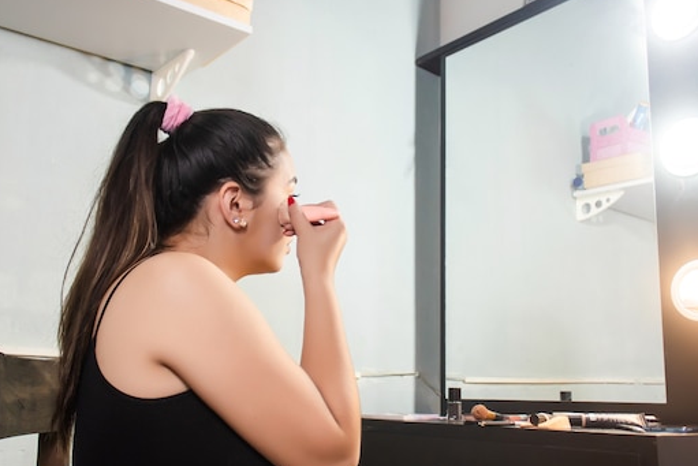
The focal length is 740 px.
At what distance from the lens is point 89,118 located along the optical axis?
134cm

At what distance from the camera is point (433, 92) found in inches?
74.9

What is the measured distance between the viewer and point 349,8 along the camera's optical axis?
1779 millimetres

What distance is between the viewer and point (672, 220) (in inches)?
49.8

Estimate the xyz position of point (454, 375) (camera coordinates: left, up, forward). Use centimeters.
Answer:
(-24, -32, 165)

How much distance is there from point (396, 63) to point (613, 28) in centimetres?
57

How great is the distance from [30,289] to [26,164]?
21cm

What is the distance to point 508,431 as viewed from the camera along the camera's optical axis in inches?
43.2

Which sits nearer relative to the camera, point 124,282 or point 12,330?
point 124,282

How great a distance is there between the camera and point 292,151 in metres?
1.61

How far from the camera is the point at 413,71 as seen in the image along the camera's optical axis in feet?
6.18

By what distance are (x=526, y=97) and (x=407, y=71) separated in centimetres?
37

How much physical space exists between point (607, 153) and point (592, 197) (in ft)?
0.29

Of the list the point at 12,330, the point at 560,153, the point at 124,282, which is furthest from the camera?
the point at 560,153

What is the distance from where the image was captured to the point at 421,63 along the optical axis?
6.15 feet

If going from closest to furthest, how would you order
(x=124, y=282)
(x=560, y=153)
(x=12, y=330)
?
(x=124, y=282), (x=12, y=330), (x=560, y=153)

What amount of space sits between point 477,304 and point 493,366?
148 mm

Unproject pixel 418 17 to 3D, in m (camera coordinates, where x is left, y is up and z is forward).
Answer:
(-0.18, 0.56, 1.92)

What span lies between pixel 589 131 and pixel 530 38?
1.00ft

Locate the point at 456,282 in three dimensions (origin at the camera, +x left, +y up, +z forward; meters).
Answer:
(-0.25, -0.11, 1.69)

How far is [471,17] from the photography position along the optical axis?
185 centimetres

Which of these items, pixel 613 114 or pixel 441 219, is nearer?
pixel 613 114

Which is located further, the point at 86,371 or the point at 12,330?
the point at 12,330
